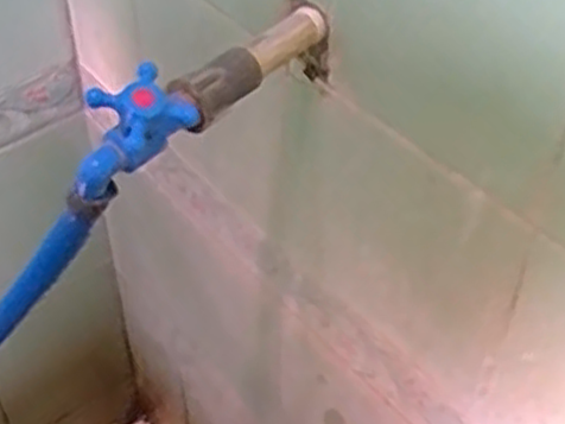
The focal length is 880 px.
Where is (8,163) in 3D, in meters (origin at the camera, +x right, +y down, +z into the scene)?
(-0.305, -0.055, 0.958)

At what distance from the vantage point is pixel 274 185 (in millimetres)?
694

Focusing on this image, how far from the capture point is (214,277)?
0.90 meters

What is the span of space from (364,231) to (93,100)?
237 millimetres

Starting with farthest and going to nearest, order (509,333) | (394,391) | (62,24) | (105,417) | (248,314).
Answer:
1. (105,417)
2. (62,24)
3. (248,314)
4. (394,391)
5. (509,333)

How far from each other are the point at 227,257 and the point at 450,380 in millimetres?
293

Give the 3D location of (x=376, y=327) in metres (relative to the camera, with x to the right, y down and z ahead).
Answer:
(0.068, 0.084, 0.658)

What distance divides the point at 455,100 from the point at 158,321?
0.73 meters

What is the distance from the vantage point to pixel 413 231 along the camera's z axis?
57.2cm

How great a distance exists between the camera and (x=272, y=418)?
3.082ft

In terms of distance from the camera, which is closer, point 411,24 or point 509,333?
point 411,24

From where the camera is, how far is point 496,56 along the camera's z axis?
0.45 meters

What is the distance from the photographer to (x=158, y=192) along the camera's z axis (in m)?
0.87

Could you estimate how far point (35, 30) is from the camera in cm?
96.9

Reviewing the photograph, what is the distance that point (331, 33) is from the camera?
1.806 feet

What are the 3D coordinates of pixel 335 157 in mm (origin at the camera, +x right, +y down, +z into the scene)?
(34, -36, 598)

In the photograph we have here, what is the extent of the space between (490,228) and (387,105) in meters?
0.09

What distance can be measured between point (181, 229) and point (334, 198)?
304 mm

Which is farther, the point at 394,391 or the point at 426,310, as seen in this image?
the point at 394,391

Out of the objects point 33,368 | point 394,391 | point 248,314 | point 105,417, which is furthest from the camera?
point 105,417

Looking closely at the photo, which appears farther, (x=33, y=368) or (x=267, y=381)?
(x=33, y=368)

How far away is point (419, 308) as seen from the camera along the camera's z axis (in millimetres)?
608

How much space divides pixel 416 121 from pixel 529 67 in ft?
0.29
